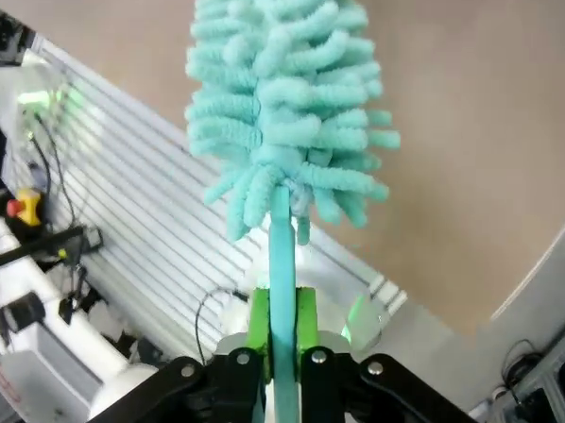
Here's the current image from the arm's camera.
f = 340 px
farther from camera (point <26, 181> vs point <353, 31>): point <26, 181>
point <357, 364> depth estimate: 3.9 in
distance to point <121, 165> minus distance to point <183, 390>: 21.3 in
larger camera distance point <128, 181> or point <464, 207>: point <128, 181>
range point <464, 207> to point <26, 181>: 38.2 in
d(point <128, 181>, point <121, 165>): 1.4 in
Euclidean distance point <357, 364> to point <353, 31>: 4.5 in
